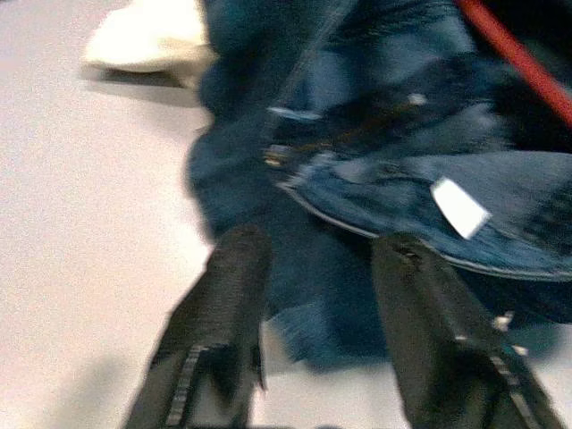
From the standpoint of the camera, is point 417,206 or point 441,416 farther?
point 417,206

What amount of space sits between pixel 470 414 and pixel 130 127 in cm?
33.7

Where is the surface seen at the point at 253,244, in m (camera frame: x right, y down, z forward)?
(-0.009, 0.005, 0.084)

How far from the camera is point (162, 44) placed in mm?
371

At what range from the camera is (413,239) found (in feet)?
0.293

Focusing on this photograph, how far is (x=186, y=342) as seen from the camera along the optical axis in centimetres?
6.0

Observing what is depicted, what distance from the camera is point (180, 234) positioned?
9.92 inches

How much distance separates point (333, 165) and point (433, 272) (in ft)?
0.383

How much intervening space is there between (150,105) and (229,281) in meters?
0.326

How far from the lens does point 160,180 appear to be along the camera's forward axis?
0.934 feet

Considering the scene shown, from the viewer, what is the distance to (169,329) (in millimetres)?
64

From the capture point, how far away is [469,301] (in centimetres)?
6.9

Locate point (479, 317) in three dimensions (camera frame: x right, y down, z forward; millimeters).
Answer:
(34, 17, 65)

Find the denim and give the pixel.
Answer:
[393,180]

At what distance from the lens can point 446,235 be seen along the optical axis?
0.154 meters

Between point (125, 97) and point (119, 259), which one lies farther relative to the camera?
point (125, 97)
